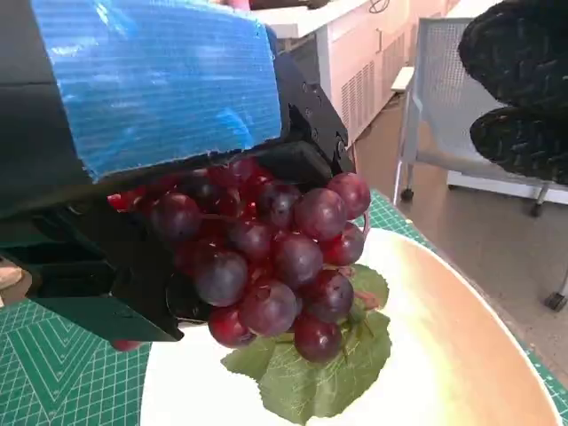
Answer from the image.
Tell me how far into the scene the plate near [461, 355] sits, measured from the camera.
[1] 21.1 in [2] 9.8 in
2
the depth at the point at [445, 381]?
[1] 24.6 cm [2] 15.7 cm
1
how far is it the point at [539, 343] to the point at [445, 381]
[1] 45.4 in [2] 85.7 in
1
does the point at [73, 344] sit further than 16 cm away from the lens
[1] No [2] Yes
2
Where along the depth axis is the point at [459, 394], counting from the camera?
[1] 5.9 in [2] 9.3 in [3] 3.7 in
2
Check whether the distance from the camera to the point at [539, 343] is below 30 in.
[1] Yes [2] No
2
